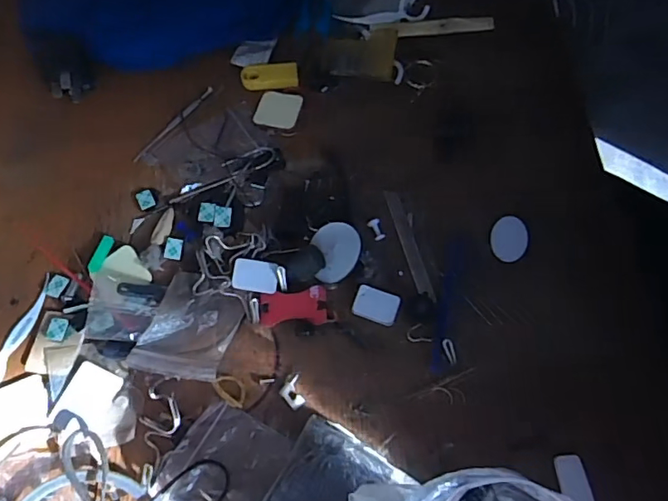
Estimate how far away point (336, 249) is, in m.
0.307
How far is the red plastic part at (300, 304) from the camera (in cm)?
30.4
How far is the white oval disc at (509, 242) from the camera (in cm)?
32.1
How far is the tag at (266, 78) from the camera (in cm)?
36.9
